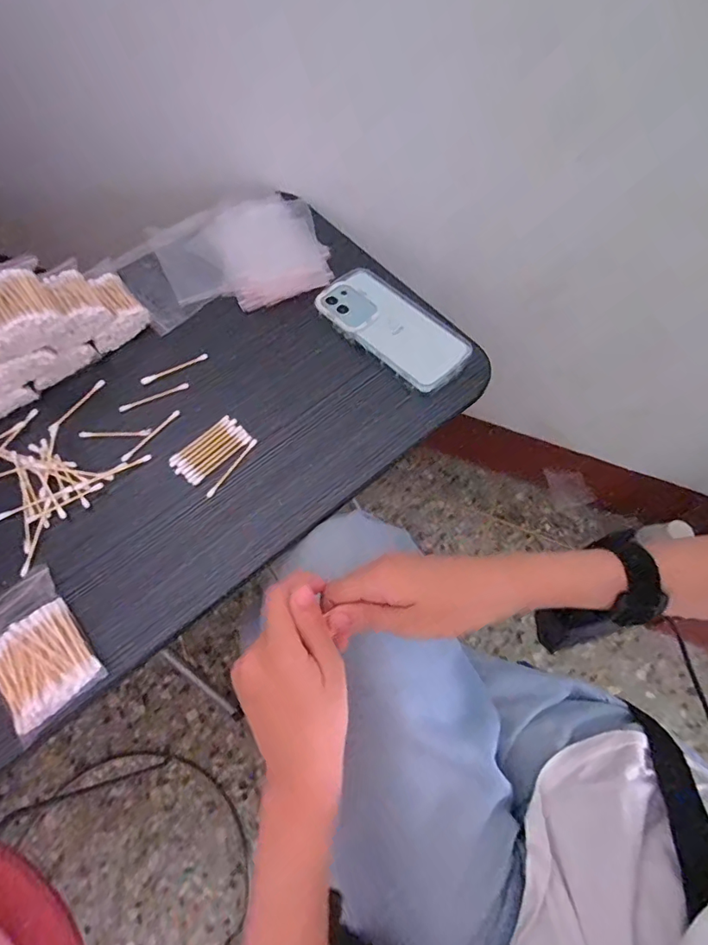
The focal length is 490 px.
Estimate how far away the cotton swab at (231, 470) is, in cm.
45.9
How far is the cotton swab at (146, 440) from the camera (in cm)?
47.4
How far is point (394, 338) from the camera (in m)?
0.508
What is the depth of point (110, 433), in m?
0.468
